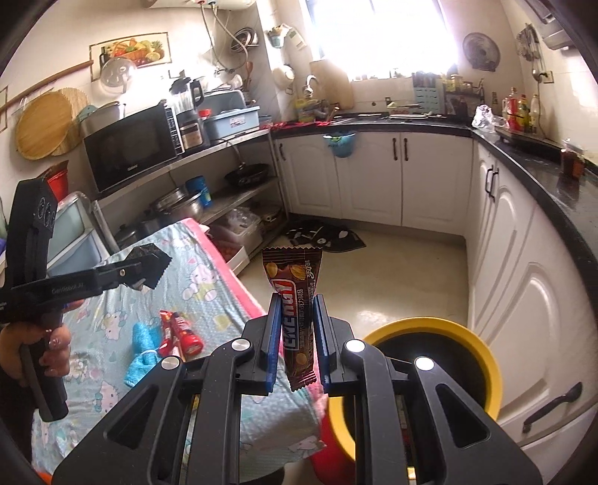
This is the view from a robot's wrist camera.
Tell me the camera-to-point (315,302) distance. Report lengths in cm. 11
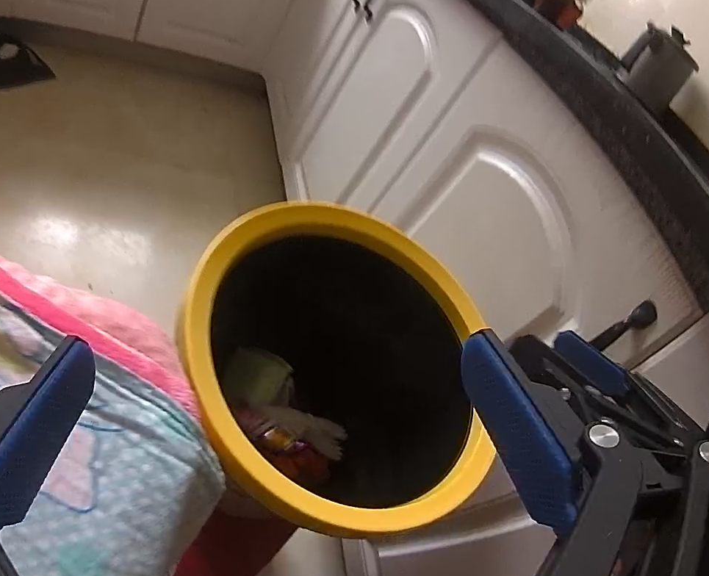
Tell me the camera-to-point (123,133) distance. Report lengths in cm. 100
